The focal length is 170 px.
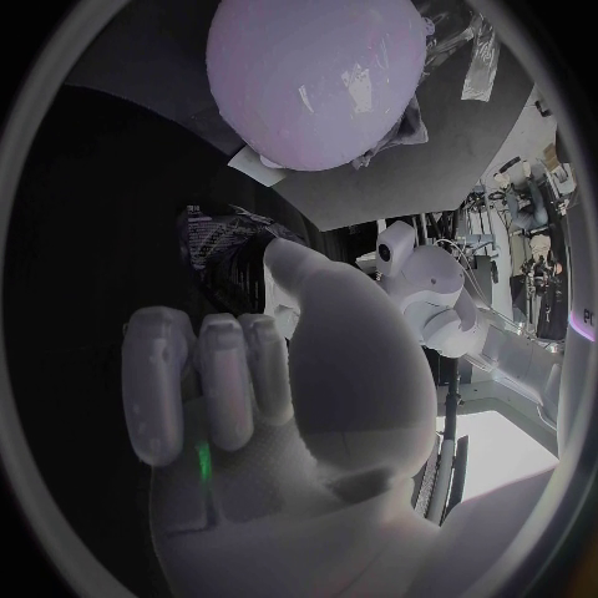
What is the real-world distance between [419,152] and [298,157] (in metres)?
0.350

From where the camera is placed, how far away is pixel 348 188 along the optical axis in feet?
1.375

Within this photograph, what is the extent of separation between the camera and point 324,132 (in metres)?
0.091

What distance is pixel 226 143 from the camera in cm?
24.4

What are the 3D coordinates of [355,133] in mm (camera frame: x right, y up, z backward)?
(43, 93, -92)

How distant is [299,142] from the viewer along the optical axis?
3.95 inches

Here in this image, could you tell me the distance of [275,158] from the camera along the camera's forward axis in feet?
0.419

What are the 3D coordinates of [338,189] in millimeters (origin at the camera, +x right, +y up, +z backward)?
(122, 245, -425)

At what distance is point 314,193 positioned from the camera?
0.443 metres

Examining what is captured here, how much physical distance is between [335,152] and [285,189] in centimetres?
34.3

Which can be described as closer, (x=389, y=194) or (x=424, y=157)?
(x=424, y=157)

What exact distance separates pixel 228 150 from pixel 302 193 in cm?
23.2

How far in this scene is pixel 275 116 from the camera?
82mm

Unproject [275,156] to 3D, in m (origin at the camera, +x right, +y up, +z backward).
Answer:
(-0.016, 0.097, -0.123)

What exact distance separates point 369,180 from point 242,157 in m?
0.316

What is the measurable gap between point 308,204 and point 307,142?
42.5 centimetres

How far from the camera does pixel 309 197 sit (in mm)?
458

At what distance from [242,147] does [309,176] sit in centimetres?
17.3

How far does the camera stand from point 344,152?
109 mm
